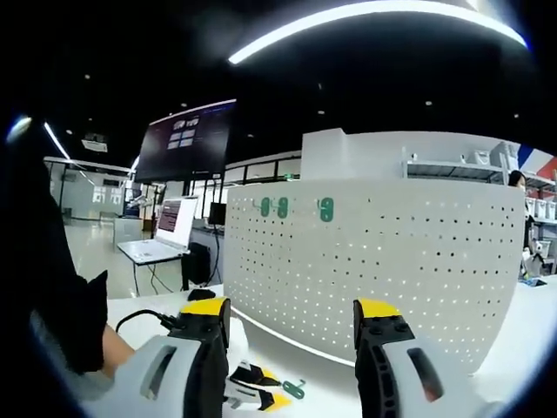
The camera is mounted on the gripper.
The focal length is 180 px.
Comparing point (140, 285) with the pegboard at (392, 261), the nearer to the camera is the pegboard at (392, 261).
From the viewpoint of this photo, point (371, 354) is 52 millimeters away.
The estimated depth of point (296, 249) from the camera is 368 millimeters.
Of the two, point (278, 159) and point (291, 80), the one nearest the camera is point (291, 80).
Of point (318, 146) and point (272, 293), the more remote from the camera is point (318, 146).
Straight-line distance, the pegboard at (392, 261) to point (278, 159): 4258 millimeters.
